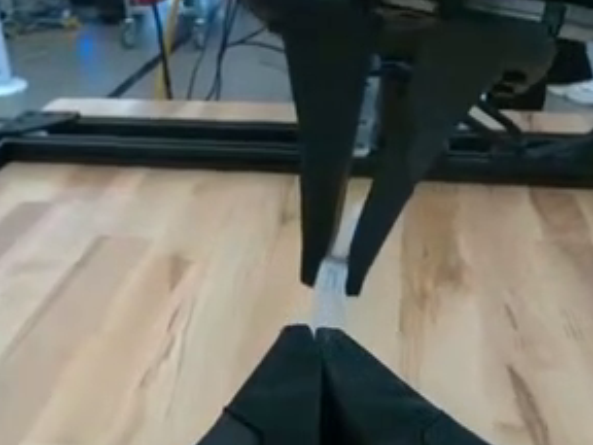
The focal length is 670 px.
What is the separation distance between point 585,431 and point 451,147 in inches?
12.02

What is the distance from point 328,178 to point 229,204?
0.360 meters

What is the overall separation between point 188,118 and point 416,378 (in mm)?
390

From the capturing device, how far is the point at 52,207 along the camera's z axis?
0.526 metres

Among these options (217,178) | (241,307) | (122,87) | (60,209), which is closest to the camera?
(241,307)

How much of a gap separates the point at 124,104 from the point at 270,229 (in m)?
0.318

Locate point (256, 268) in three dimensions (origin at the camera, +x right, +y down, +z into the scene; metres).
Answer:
(-0.028, 0.031, 0.446)

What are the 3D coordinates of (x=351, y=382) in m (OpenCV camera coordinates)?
(0.007, 0.020, 0.083)

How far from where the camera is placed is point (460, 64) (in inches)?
6.37

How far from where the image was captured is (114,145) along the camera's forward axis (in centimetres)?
59.7

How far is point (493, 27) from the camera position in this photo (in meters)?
0.161

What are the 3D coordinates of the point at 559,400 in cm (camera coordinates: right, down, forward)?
(13.0, 8.9, 33.7)

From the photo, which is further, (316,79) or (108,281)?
(108,281)

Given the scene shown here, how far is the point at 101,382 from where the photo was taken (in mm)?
346

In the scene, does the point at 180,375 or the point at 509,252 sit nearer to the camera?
the point at 180,375

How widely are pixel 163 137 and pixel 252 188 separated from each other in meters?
0.127

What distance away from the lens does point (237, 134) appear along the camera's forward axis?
2.025 ft

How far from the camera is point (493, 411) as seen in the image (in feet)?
1.084

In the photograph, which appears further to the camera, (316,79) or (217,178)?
(217,178)

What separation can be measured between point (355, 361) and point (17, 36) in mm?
4503

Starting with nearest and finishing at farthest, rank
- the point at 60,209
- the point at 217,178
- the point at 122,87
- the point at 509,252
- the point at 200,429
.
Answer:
the point at 200,429 → the point at 509,252 → the point at 60,209 → the point at 217,178 → the point at 122,87

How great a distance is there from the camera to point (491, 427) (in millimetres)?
321

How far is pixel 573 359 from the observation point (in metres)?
0.364
